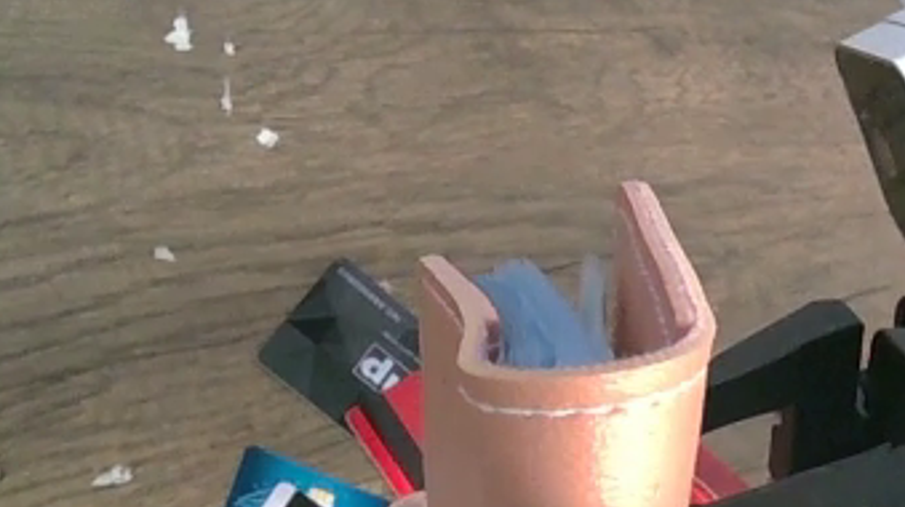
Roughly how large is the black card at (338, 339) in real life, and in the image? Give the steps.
Real size ≈ 4.1 cm
Endpoints: (297, 304), (390, 384)
Size in pixels = √((390 − 297)² + (384 − 304)²) = 123 px
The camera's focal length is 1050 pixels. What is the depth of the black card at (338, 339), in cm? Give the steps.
Depth = focal length × real size / size in pixels = 1050 × 4.1 / 123 = 35.0 cm
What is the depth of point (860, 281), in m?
0.543
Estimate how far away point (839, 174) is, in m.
0.568
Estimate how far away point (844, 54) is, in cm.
17.7
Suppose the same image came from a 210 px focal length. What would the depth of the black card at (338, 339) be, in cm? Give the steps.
Depth = focal length × real size / size in pixels = 210 × 4.1 / 123 = 7.0 cm
